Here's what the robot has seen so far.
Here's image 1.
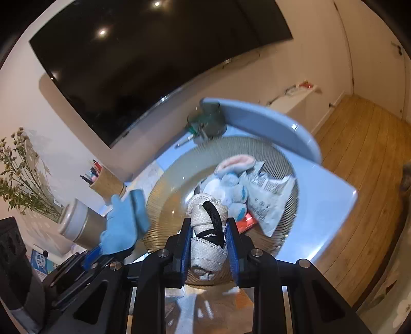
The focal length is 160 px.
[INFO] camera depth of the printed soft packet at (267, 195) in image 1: 20 centimeters
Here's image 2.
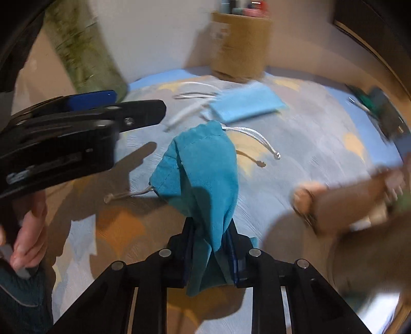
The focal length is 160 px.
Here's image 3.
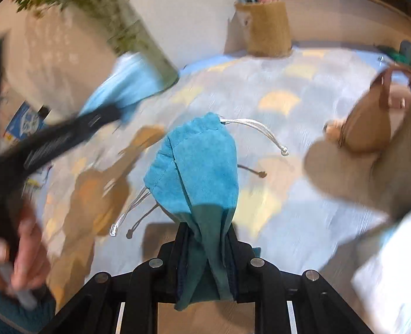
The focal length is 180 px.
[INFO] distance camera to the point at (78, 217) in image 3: 25 centimeters
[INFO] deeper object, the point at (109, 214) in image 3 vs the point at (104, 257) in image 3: the point at (109, 214) in image 3
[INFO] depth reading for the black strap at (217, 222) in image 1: 12 centimeters
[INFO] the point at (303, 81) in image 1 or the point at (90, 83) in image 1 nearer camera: the point at (90, 83) in image 1
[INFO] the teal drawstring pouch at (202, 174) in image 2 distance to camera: 11 centimeters
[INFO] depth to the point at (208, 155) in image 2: 11 centimeters
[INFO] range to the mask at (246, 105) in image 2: 16 centimeters
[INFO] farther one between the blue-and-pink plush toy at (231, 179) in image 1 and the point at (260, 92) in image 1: the point at (260, 92) in image 1
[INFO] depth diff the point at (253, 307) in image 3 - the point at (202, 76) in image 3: -19 centimeters
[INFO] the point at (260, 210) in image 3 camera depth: 16 centimeters
